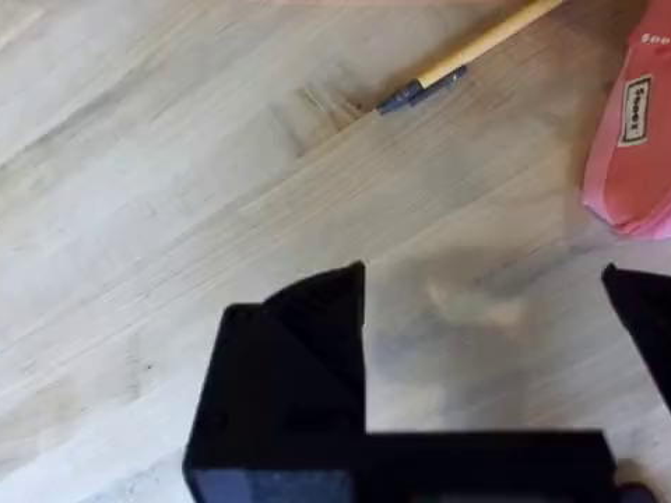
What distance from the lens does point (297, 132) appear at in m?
0.37

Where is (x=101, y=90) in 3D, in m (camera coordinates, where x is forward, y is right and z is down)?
(0.423, -0.187, -0.129)

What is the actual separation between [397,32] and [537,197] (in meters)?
0.15

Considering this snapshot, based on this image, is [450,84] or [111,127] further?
[111,127]

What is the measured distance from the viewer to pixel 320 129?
1.205 ft

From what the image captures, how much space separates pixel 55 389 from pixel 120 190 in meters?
0.17

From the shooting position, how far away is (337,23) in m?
0.37

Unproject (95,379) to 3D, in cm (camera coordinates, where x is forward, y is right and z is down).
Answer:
(40.5, -18.4, 9.9)

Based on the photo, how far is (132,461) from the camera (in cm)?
39.1

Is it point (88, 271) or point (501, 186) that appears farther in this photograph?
point (88, 271)

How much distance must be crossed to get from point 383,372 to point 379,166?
0.14 m

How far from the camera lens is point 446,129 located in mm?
341

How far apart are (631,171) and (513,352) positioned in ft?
0.42

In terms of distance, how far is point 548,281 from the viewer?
0.32 meters

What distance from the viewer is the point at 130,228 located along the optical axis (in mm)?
406

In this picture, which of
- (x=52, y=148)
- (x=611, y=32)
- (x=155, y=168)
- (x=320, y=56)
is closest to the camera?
(x=611, y=32)

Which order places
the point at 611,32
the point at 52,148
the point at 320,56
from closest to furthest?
the point at 611,32
the point at 320,56
the point at 52,148

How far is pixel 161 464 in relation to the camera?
38.4 centimetres

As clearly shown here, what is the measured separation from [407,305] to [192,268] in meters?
0.16

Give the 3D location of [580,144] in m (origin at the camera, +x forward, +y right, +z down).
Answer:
(0.316, 0.156, -0.068)

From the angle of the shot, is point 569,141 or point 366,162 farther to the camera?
point 366,162

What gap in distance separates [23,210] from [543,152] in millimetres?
407

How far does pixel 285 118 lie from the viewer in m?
0.38
